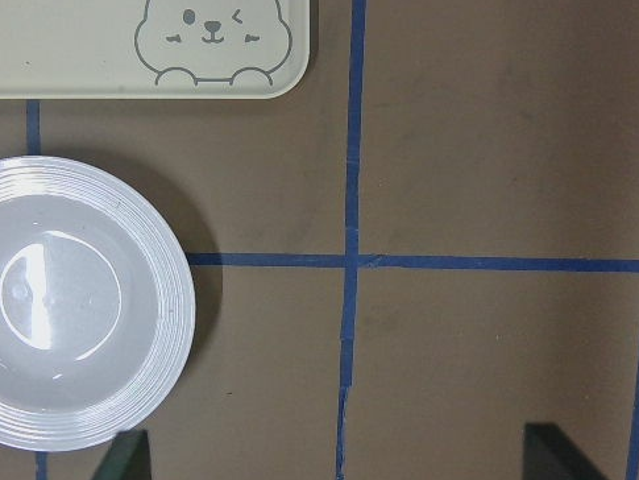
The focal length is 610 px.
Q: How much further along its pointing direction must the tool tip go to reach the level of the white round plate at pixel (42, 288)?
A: approx. 31.1 cm
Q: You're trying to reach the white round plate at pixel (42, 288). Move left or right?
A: left
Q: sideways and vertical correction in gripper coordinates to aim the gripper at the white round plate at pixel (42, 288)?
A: 20.2 cm to the left, then 3.0 cm down
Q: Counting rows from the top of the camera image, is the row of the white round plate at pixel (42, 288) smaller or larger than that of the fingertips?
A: smaller
